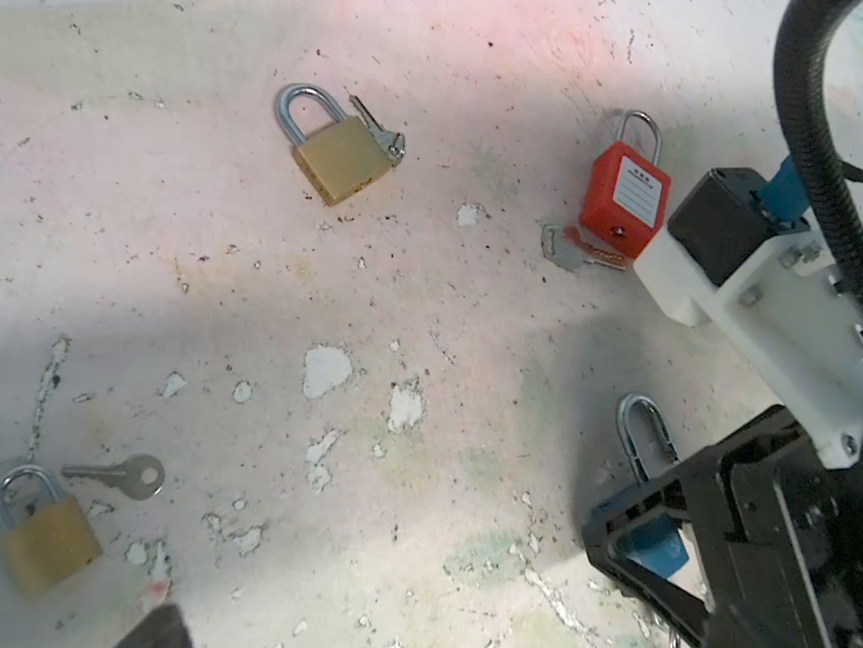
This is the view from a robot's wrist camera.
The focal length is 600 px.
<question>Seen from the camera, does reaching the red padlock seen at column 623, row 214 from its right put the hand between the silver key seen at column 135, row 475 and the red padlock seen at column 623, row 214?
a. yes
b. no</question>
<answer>b</answer>
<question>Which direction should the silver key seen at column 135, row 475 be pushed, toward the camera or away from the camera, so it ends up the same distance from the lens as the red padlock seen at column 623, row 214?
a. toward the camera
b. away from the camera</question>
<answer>b</answer>
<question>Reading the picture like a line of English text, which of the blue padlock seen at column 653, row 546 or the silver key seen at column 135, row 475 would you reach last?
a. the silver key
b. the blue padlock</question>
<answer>b</answer>
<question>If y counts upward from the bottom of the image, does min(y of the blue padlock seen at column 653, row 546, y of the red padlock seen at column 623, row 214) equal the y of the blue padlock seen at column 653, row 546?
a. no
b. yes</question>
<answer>b</answer>
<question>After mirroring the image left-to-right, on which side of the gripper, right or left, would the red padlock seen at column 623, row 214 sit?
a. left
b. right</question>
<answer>a</answer>
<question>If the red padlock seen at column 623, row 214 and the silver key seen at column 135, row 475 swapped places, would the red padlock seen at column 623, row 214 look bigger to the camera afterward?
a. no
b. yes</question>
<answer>b</answer>
